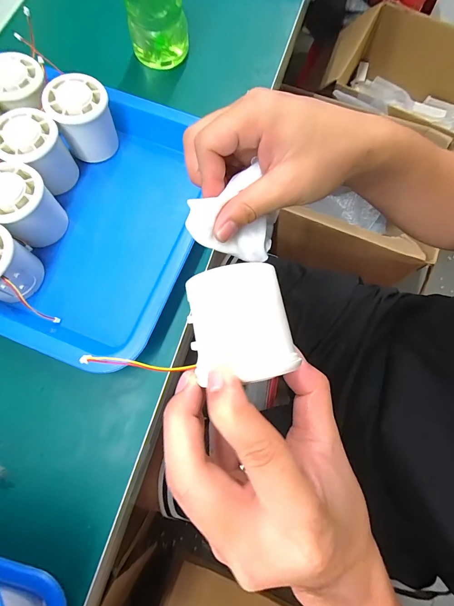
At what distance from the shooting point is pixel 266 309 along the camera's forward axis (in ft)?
0.517

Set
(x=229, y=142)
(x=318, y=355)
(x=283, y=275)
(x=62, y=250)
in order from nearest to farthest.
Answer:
(x=229, y=142) → (x=62, y=250) → (x=318, y=355) → (x=283, y=275)

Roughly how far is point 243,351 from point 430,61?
1.223 meters

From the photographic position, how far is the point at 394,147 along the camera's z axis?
20.4cm

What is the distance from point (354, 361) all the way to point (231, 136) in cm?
30.5

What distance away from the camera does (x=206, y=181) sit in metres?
0.198

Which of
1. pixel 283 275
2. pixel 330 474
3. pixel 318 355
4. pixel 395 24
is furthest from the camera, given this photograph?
pixel 395 24

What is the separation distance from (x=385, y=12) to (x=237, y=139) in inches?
44.03

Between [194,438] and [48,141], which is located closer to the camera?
[194,438]

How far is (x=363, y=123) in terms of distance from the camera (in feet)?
0.637

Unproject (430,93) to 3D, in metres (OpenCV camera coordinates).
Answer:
(0.656, -0.676, 0.982)

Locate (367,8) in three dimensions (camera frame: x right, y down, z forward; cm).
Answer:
(43.4, -91.0, 94.2)

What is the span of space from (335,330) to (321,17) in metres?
1.139

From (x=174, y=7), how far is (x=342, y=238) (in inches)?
19.51

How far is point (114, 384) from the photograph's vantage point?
27.0 cm

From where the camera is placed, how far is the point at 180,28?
1.142 ft

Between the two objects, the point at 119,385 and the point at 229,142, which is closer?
the point at 229,142

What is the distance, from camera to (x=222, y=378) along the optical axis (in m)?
0.134

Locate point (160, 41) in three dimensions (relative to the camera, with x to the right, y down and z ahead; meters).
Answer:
(-0.076, -0.299, 0.349)

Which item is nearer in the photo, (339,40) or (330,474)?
(330,474)

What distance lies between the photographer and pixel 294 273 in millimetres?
476

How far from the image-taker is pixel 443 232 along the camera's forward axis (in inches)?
11.17

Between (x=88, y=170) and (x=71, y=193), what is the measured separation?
0.108 ft
